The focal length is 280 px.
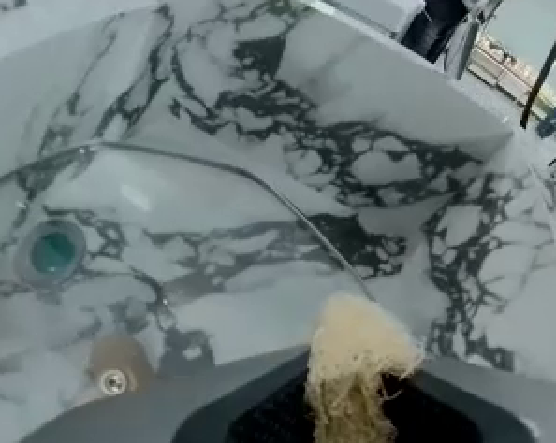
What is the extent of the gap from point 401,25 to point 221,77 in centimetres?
39.8

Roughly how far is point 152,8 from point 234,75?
0.096 metres

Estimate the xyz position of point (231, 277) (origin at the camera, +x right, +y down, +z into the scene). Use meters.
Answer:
(-0.038, 0.045, 0.231)

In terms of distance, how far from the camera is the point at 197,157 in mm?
297

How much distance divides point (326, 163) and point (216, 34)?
6.31 inches

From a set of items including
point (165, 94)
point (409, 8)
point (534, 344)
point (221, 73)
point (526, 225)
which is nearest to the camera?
point (534, 344)

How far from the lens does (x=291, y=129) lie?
0.267 m

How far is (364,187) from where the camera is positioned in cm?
27.3

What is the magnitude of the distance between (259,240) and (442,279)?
157 millimetres

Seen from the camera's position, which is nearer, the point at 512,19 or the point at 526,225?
the point at 526,225

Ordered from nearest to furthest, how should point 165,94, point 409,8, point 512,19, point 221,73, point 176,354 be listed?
1. point 176,354
2. point 221,73
3. point 165,94
4. point 409,8
5. point 512,19

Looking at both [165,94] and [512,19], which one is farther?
[512,19]

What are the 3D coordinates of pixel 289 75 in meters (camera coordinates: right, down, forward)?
(0.006, -0.126, 0.228)

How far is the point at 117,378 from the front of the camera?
0.143 metres

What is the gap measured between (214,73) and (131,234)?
0.166 m

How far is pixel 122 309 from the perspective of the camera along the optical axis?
199 mm

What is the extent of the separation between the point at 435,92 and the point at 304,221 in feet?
0.548

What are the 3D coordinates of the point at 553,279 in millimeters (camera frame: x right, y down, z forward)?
(116, 27, 84)

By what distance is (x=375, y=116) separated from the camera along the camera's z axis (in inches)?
8.49

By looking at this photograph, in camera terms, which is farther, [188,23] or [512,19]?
[512,19]

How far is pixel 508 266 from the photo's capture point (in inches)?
4.62

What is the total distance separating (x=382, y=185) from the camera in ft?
0.853

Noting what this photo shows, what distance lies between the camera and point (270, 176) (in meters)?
0.303
